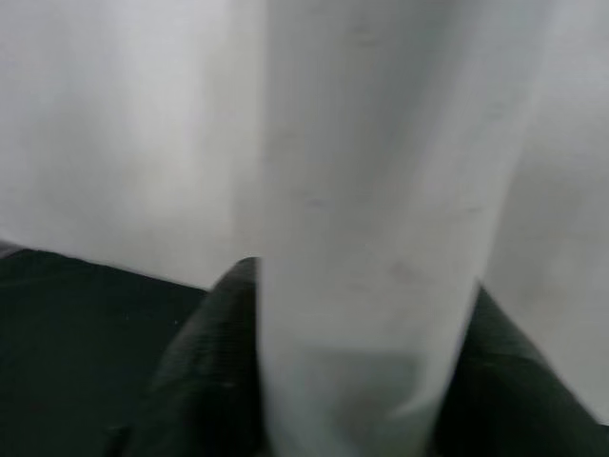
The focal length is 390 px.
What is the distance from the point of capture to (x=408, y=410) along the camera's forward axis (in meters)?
0.062

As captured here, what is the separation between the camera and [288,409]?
0.199ft

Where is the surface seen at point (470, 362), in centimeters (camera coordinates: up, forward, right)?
(-2.1, 5.9, 2.5)

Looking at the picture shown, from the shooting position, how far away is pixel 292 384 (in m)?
0.060

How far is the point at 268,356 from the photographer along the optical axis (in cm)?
6.4

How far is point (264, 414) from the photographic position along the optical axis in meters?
0.062

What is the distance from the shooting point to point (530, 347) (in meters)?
0.061

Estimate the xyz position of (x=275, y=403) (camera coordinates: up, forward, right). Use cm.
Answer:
(-2.8, 6.2, -0.5)

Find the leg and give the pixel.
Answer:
(371, 239)

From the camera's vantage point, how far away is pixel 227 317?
6.5 centimetres

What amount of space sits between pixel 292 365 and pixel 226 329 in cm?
1.2

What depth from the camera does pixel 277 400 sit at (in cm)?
6.2

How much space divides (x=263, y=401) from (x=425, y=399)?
26 millimetres
